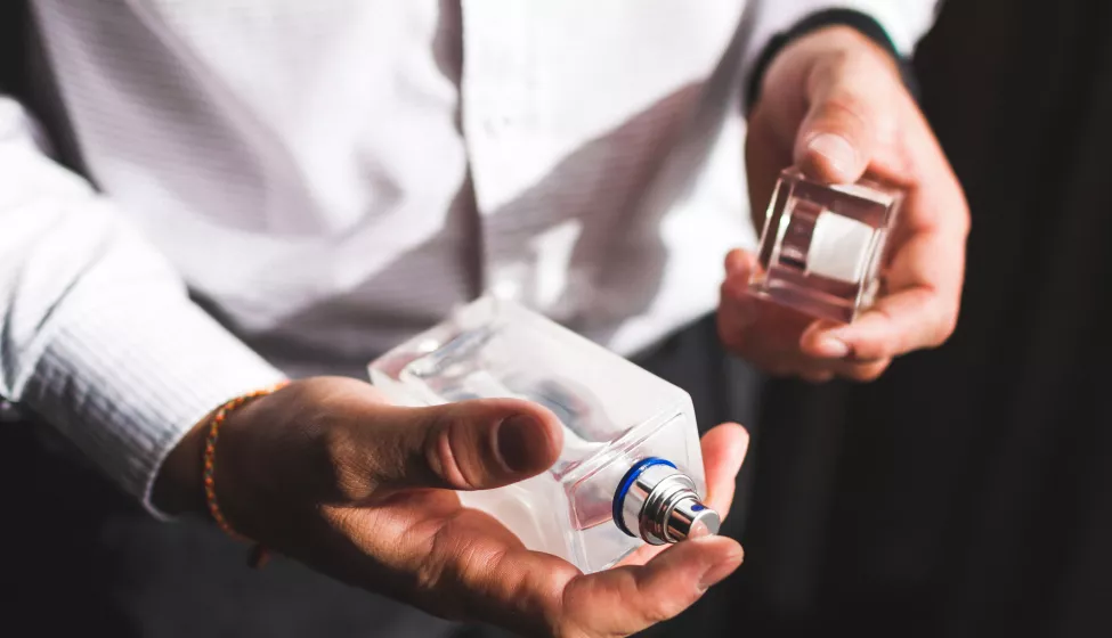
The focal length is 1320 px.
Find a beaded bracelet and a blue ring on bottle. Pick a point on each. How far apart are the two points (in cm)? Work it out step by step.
Beaded bracelet: at (211, 466), depth ≈ 42.2 cm
Blue ring on bottle: at (628, 484), depth ≈ 36.8 cm
Offset across the image ≈ 13.1 cm
Depth offset = 42.2 - 36.8 = 5.4 cm
Straight-line distance = sqrt(offset across the image^2 + depth offset^2) = sqrt(13.1^2 + 5.4^2) = 14.2 cm
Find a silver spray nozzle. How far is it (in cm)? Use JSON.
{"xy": [662, 505], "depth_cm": 36.1}
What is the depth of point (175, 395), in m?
0.435
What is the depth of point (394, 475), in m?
0.367
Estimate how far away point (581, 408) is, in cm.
39.2
